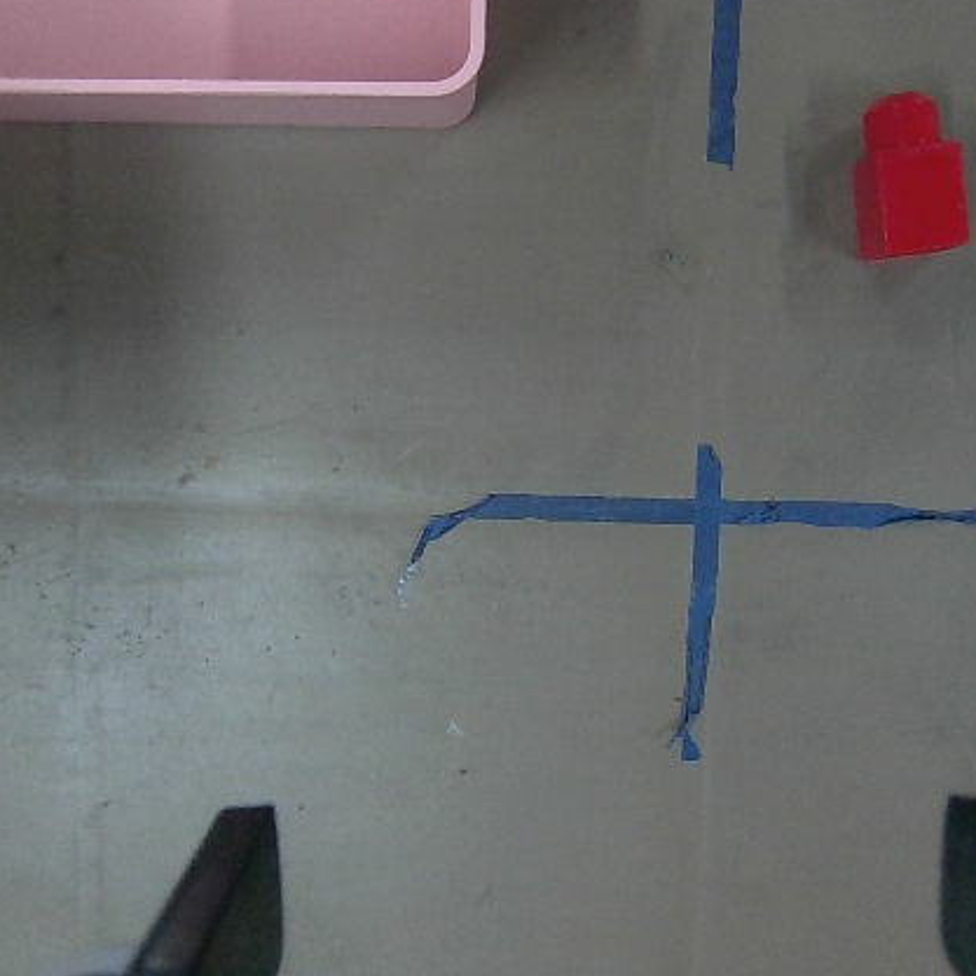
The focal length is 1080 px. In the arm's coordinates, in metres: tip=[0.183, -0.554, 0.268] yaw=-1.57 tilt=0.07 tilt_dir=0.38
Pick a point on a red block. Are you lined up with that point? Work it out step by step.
Red block: at (911, 176)
Where the gripper would land: (575, 557)
Gap right in the image: about 0.121 m
Gap up in the image: about 0.141 m
Image right, in the arm's axes = (cos(yaw), sin(yaw)) = (cos(-1.57), sin(-1.57)) = (0.001, -1.000)
Image up, in the arm's axes = (-sin(yaw), cos(yaw)) = (1.000, 0.001)
Move = gap right * image right + gap up * image up = 0.121 * (0.001, -1.000) + 0.141 * (1.000, 0.001) = (0.141, -0.121) m
Goal = tip + move = (0.183, -0.554) + (0.141, -0.121) = (0.324, -0.675) m
Length of the move = sqrt(0.141^2 + (-0.121)^2) = 0.186 m
Lined up (within 0.02 m)? 0.186 >= 0.02, so no
